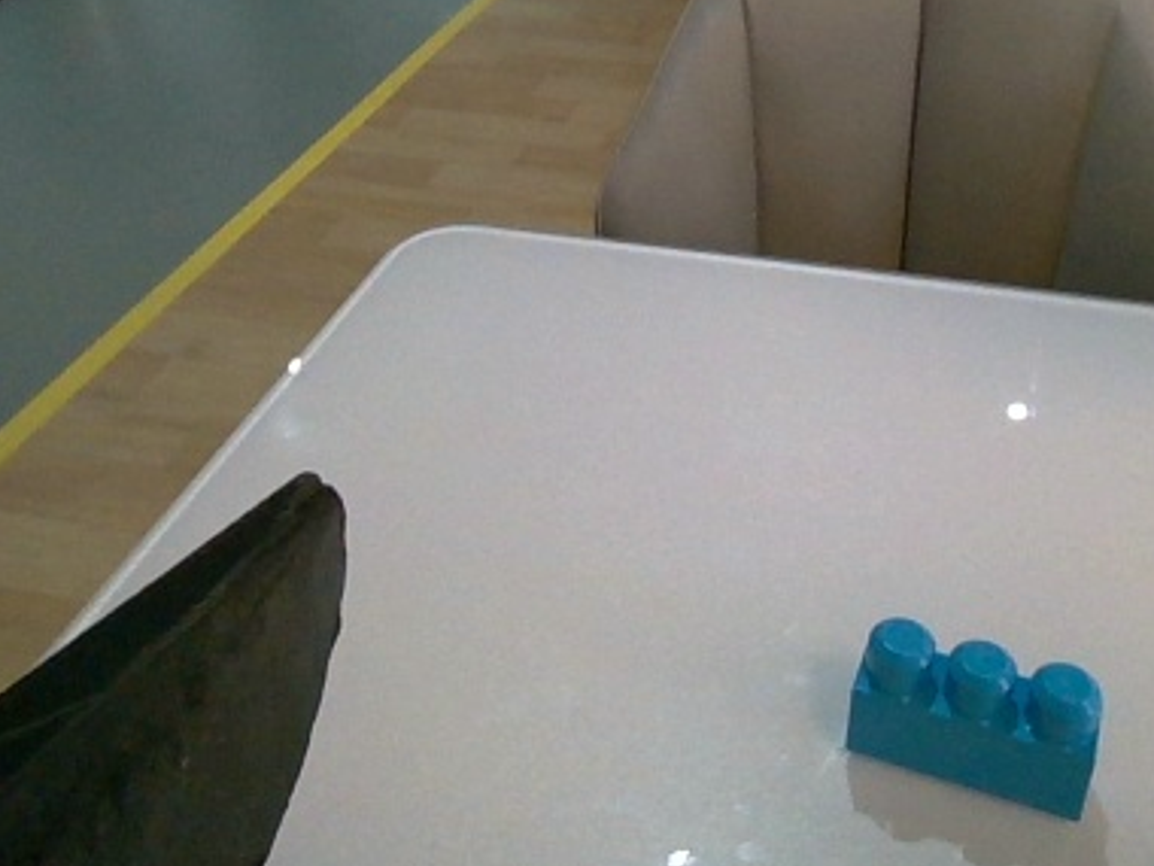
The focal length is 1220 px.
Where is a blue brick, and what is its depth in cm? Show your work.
Pixel: (939, 712)
Edges: (858, 676), (1093, 749)
Span in pixels = √((1093 - 858)² + (749 - 676)²) = 246 px
Actual span ≈ 8.9 cm
Distance = focal length × actual span / span in pixels = 1220 × 8.9 / 246 = 44.1 cm
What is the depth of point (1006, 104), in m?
0.837
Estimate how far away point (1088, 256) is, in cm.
85.5
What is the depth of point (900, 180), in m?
0.874
